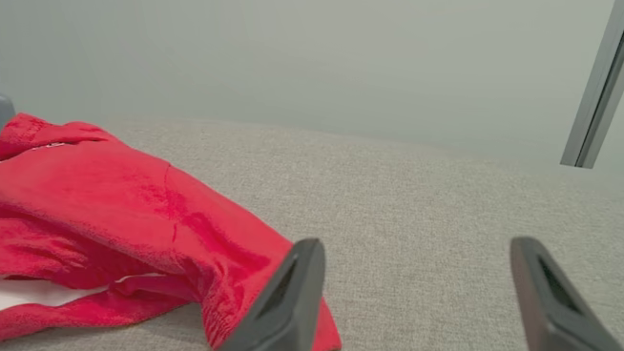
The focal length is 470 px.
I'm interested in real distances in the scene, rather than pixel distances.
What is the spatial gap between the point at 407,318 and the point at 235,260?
0.10 metres

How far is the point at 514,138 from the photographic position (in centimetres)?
78.1

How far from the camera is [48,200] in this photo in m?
0.26

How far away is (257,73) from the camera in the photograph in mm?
828

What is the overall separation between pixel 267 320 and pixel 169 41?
0.81 m

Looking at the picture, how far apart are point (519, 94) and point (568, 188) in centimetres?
38.5

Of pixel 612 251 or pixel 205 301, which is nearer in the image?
pixel 205 301

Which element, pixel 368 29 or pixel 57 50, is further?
pixel 57 50

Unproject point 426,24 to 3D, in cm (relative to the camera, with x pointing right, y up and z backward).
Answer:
(17.9, 23.8, -73.6)

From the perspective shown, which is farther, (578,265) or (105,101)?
(105,101)

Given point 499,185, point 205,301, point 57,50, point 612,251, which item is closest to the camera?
point 205,301

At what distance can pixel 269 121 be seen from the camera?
0.86 metres

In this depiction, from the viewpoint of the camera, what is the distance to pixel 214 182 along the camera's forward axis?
39.1 cm

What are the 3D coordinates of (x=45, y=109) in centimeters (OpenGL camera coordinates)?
(-44.7, 11.0, -93.2)

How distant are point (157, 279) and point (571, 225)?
297 mm

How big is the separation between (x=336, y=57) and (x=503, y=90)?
280 mm

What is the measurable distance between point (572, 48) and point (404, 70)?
10.89 inches

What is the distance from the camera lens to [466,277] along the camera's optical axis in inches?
11.16

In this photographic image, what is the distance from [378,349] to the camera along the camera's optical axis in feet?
0.77

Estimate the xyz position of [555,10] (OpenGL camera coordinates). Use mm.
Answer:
(372, 261, -682)

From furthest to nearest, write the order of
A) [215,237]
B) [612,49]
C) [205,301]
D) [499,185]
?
[612,49]
[499,185]
[215,237]
[205,301]

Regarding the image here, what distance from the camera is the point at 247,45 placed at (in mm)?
811

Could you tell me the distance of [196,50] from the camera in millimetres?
832
